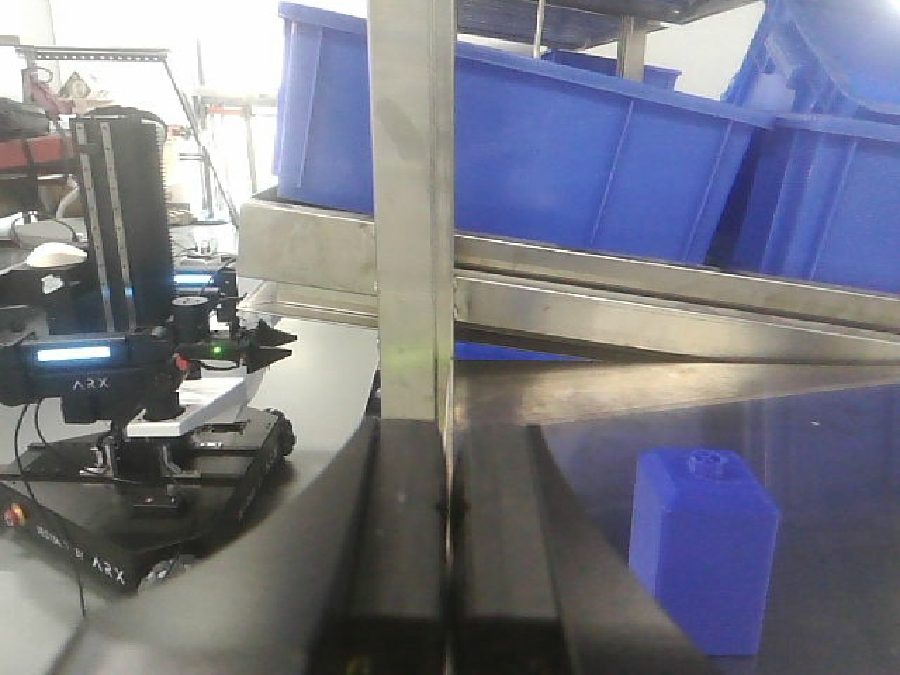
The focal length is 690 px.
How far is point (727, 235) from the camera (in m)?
0.72
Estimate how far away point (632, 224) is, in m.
0.68
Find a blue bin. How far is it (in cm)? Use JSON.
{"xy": [705, 521], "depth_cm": 26.9}
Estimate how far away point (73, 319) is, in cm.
136.7
